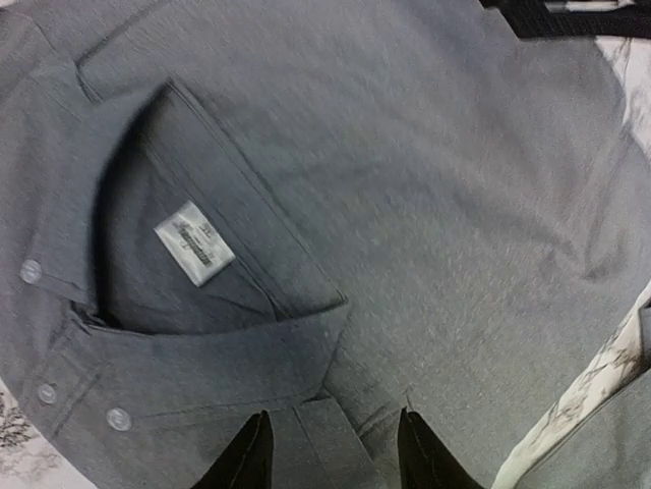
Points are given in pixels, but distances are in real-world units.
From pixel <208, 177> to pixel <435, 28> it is 0.163 meters.
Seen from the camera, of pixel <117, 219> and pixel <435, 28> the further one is pixel <435, 28>.
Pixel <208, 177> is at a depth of 0.157 meters.
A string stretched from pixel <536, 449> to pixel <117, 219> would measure 0.291 meters.
